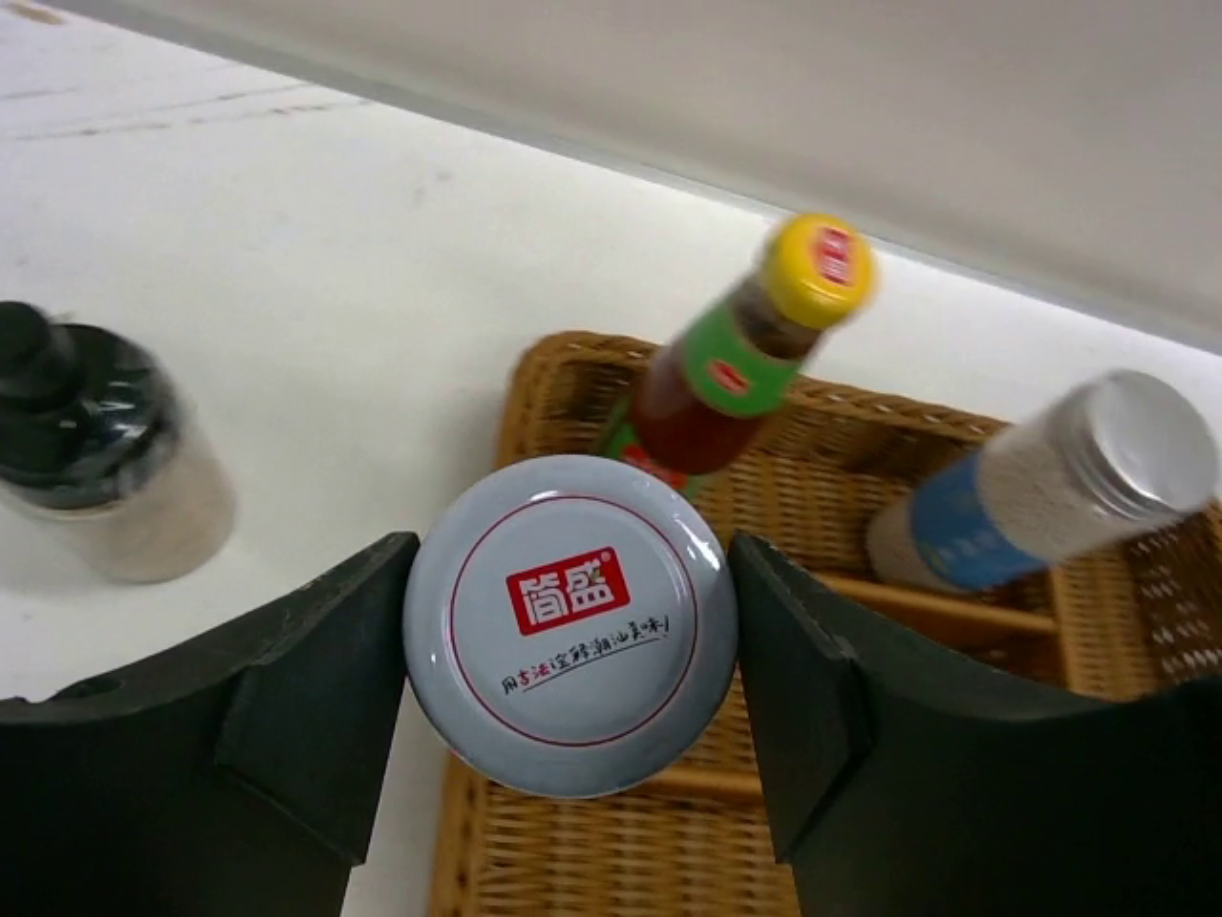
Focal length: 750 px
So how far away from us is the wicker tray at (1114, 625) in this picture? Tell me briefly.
Maybe 0.416 m.

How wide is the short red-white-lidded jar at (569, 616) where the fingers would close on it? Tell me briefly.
About 0.059 m across.

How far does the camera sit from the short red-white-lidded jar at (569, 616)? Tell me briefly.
Roughly 0.133 m from the viewpoint.

